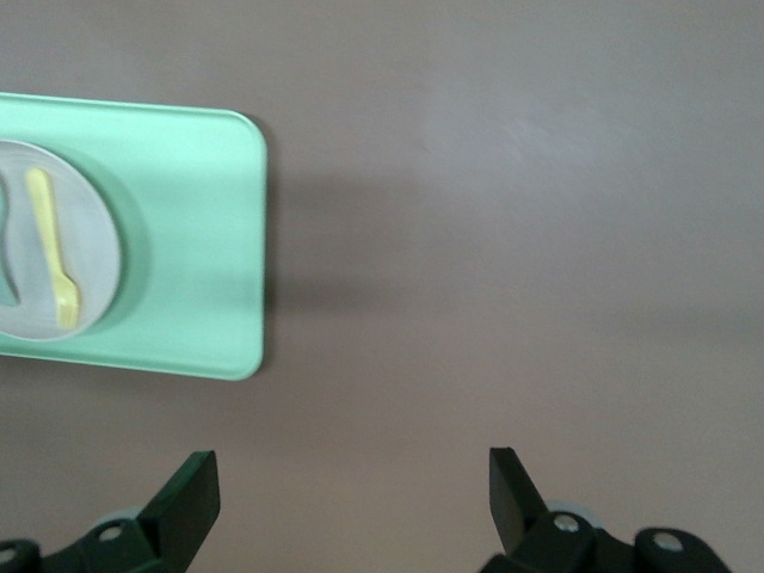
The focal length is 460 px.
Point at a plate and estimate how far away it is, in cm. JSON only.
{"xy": [88, 235], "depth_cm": 45.7}
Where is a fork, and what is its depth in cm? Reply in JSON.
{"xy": [38, 179], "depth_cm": 44.1}
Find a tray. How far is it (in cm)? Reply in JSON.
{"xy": [176, 173], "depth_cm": 43.9}
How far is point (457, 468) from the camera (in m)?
0.503
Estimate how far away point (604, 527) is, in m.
0.509
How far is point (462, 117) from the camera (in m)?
0.410
